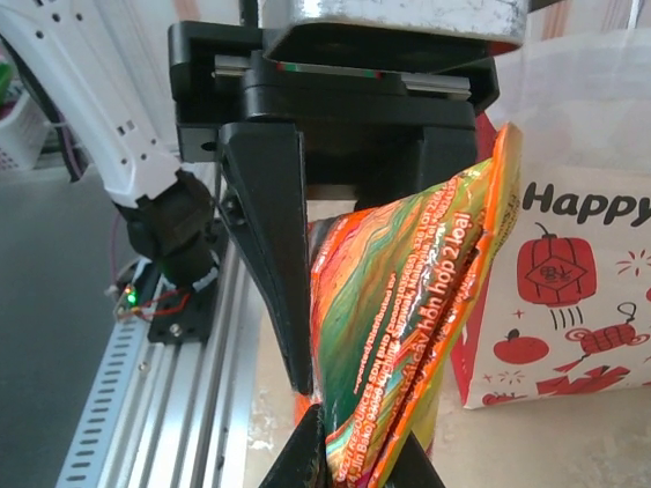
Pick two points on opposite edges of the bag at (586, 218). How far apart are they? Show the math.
Actual span: about 28.3 cm
Edge pixels: (586, 36), (586, 392)
Span in the image = 392 - 36 = 356 px
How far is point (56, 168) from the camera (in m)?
0.79
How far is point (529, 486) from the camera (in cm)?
37.0
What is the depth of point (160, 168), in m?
0.44
